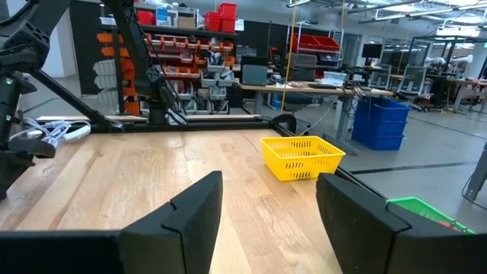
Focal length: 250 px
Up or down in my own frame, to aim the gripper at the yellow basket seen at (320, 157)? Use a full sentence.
To aim directly at the yellow basket seen at (320, 157), the end effector must shift, in its own frame, down.
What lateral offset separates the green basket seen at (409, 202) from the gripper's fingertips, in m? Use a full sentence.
Lining my fingers up with the green basket seen at (409, 202) takes a sideways move of 0.223 meters to the right.
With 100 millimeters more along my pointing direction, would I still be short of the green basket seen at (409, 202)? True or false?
true
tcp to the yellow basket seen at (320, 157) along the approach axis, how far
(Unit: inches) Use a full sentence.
Projected onto the approach axis, the distance from the fingertips to the yellow basket seen at (320, 157) comes to 13.5 inches.
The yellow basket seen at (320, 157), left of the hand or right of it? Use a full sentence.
For alignment with the yellow basket seen at (320, 157), the direction of travel is right.
